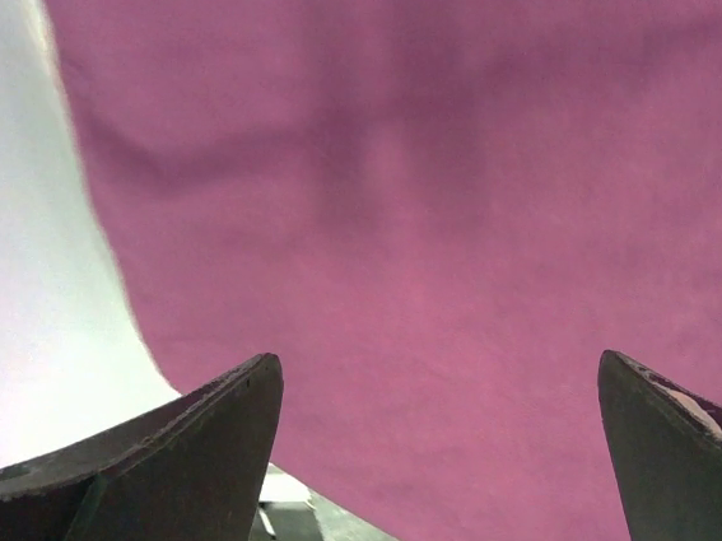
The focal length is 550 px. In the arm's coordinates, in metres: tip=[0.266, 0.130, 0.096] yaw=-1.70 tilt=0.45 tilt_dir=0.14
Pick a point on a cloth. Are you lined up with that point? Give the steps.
Cloth: at (445, 186)
Where the gripper would land: (465, 247)
Gap right in the picture ≈ -0.007 m
Gap up in the picture ≈ 0.026 m
Picture right, in the arm's axes = (cos(yaw), sin(yaw)) = (cos(-1.70), sin(-1.70)) = (-0.129, -0.992)
Picture up, in the arm's axes = (-sin(yaw), cos(yaw)) = (0.992, -0.129)
Move = gap right × picture right + gap up × picture up = -0.007 × (-0.129, -0.992) + 0.026 × (0.992, -0.129) = (0.027, 0.004) m
Goal = tip + move = (0.266, 0.130) + (0.027, 0.004) = (0.293, 0.134) m
Distance to move = √(0.027² + 0.004²) = 0.027 m
Lined up (within 0.02 m)? 0.027 ≥ 0.02, so no
